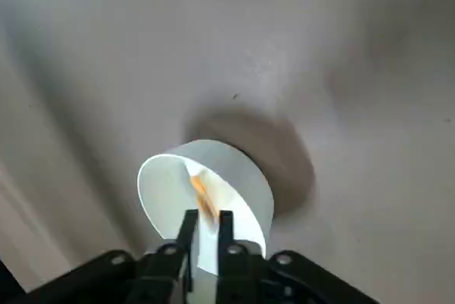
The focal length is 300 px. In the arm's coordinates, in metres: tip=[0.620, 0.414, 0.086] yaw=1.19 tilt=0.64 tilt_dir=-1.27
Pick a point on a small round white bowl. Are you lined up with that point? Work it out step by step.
Small round white bowl: at (243, 173)
Where the gripper would land if it went straight down: (271, 146)
Error right in the picture: about -0.011 m
Error up in the picture: about -0.013 m
Picture right, in the arm's axes = (cos(yaw), sin(yaw)) = (cos(1.19), sin(1.19)) = (0.372, 0.928)
Picture up, in the arm's axes = (-sin(yaw), cos(yaw)) = (-0.928, 0.372)
Move = error right * picture right + error up * picture up = -0.011 * (0.372, 0.928) + (-0.013) * (-0.928, 0.372) = (0.008, -0.015) m
Target = tip + move = (0.620, 0.414) + (0.008, -0.015) = (0.628, 0.399) m
Distance to move = sqrt(0.008^2 + (-0.015)^2) = 0.017 m
Lined up (within 0.02 m)? 0.017 < 0.02, so yes
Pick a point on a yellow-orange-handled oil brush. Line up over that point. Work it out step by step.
Yellow-orange-handled oil brush: at (202, 194)
Where the gripper would land if it went straight down: (271, 146)
Error right in the picture: about -0.053 m
Error up in the picture: about -0.057 m
Picture right, in the arm's axes = (cos(yaw), sin(yaw)) = (cos(1.19), sin(1.19)) = (0.372, 0.928)
Picture up, in the arm's axes = (-sin(yaw), cos(yaw)) = (-0.928, 0.372)
Move = error right * picture right + error up * picture up = -0.053 * (0.372, 0.928) + (-0.057) * (-0.928, 0.372) = (0.033, -0.070) m
Target = tip + move = (0.620, 0.414) + (0.033, -0.070) = (0.653, 0.344) m
Distance to move = sqrt(0.033^2 + (-0.070)^2) = 0.077 m
Lined up before the move (within 0.02 m)? 0.077 >= 0.02, so no
